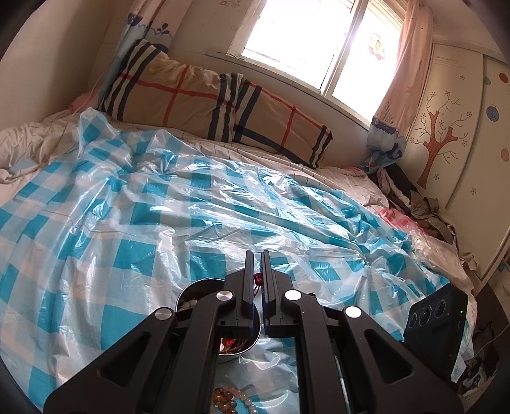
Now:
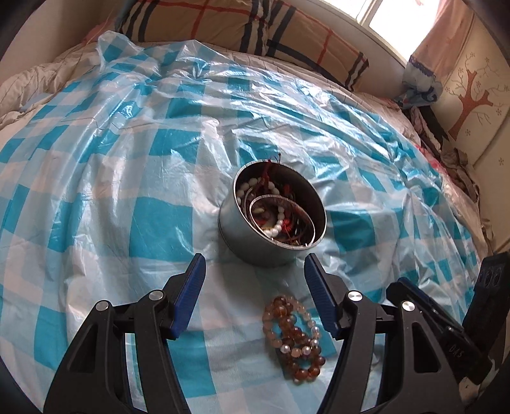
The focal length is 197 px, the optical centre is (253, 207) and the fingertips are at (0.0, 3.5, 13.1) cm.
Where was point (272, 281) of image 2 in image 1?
[216, 375]
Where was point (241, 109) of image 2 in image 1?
[196, 216]
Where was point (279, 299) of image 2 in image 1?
[218, 390]
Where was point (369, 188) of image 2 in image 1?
[319, 281]
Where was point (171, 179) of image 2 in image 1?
[131, 291]
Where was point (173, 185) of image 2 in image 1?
[133, 296]
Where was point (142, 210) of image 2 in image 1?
[109, 316]
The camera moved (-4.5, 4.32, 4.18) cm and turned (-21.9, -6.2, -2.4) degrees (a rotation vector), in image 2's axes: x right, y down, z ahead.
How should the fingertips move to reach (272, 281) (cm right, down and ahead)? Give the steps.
Same point in image 1: (216, 375)
Lens distortion: too large to triangulate
Depth by eye ≈ 17.1 cm
Right of the camera ≈ 1.7 cm
Down from the camera ≈ 6.8 cm
From the fingertips = (right, down, depth) − fingertips = (1.7, 6.8, 17.1) − (0.0, 3.5, 13.1) = (1.7, 3.3, 4.0) cm
Is that point where the fingertips would close? no
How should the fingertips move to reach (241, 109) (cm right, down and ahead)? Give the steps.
Same point in image 1: (196, 216)
Lens distortion: too large to triangulate
Depth by eye ≈ 29.6 cm
Right of the camera ≈ -2.0 cm
Down from the camera ≈ -16.2 cm
From the fingertips = (right, down, depth) − fingertips = (-2.0, -16.2, 29.6) − (0.0, 3.5, 13.1) = (-2.0, -19.7, 16.5) cm
Is that point where the fingertips would close? no
